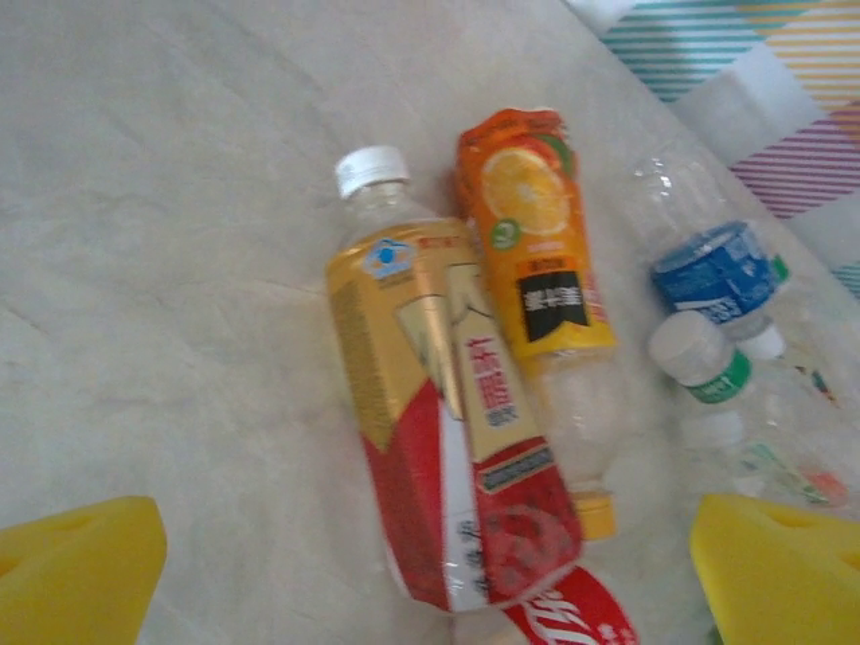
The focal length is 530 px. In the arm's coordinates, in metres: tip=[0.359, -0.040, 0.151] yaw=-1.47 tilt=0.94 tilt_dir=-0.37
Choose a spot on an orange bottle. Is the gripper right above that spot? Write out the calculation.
Orange bottle: pixel (538, 257)
Spot straight below the gripper: (238, 520)
Gap right in the picture ≈ 0.107 m
Gap up in the picture ≈ 0.113 m
Picture right, in the arm's axes = (cos(yaw), sin(yaw)) = (cos(-1.47), sin(-1.47)) = (0.101, -0.995)
Picture up, in the arm's axes = (-sin(yaw), cos(yaw)) = (0.995, 0.101)
Move = gap right × picture right + gap up × picture up = 0.107 × (0.101, -0.995) + 0.113 × (0.995, 0.101) = (0.123, -0.095) m
Goal = tip + move = (0.359, -0.040) + (0.123, -0.095) = (0.482, -0.135) m
Distance to move = √(0.123² + (-0.095)²) = 0.155 m
Lined up (within 0.02 m)? 0.155 ≥ 0.02, so no
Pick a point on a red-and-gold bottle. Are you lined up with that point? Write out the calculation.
Red-and-gold bottle: pixel (430, 430)
Spot straight below the gripper: (238, 520)
Gap right in the picture ≈ 0.047 m
Gap up in the picture ≈ 0.029 m
Picture right, in the arm's axes = (cos(yaw), sin(yaw)) = (cos(-1.47), sin(-1.47)) = (0.101, -0.995)
Picture up, in the arm's axes = (-sin(yaw), cos(yaw)) = (0.995, 0.101)
Move = gap right × picture right + gap up × picture up = 0.047 × (0.101, -0.995) + 0.029 × (0.995, 0.101) = (0.034, -0.044) m
Goal = tip + move = (0.359, -0.040) + (0.034, -0.044) = (0.393, -0.084) m
Distance to move = √(0.034² + (-0.044)²) = 0.056 m
Lined up (within 0.02 m)? 0.056 ≥ 0.02, so no
